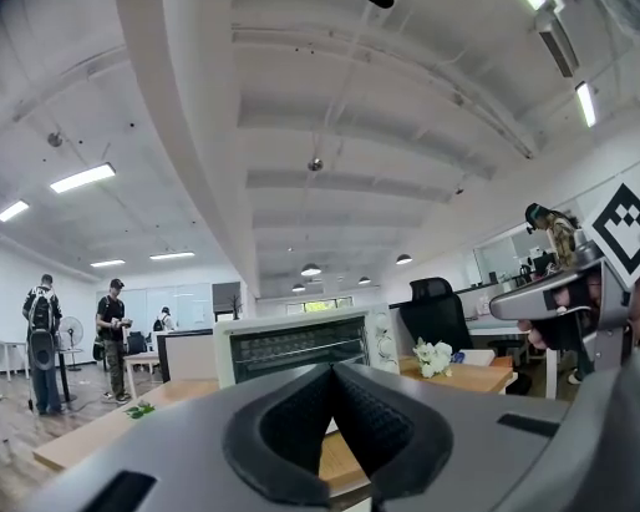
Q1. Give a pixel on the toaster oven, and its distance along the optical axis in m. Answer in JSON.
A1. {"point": [298, 344], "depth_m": 0.39}

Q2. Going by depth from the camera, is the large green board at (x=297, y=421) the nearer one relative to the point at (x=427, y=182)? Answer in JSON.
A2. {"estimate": null}

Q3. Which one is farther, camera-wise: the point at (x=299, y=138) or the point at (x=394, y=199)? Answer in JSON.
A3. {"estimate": "point at (x=394, y=199)"}

